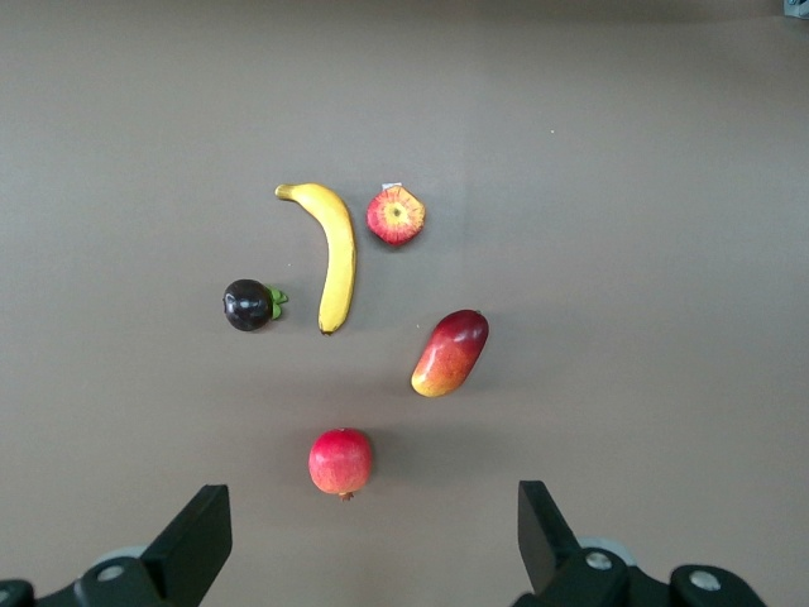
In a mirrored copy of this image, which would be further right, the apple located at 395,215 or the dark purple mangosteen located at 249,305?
the dark purple mangosteen
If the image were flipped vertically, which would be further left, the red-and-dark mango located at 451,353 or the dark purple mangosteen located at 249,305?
the dark purple mangosteen
